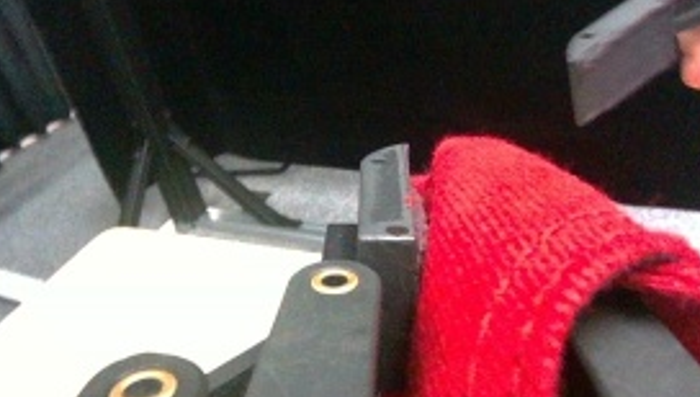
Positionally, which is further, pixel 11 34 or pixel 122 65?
pixel 11 34

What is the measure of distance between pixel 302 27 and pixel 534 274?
1356 millimetres

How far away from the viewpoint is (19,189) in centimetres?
211.6

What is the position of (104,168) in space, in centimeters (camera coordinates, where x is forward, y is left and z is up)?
(156.9, 67.7, 8.3)

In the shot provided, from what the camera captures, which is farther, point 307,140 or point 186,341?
point 307,140

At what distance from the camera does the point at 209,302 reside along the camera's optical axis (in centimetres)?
53.8

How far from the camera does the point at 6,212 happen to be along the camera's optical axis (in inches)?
78.03

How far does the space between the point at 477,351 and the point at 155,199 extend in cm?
188.2

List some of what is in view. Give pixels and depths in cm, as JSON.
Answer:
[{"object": "cloth", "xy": [523, 292], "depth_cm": 6.8}]

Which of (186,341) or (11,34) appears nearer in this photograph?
(186,341)

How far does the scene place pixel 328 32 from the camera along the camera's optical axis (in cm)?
133.3

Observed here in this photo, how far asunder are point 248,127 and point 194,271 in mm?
1099

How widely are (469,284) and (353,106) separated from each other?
1.39m

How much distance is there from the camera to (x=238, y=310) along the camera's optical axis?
52.3cm

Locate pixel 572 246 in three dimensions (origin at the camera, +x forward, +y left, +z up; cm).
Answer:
(7.0, -2.8, -0.6)

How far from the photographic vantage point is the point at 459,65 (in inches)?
49.37

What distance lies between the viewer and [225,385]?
7.1 cm

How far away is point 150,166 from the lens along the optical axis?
5.250ft
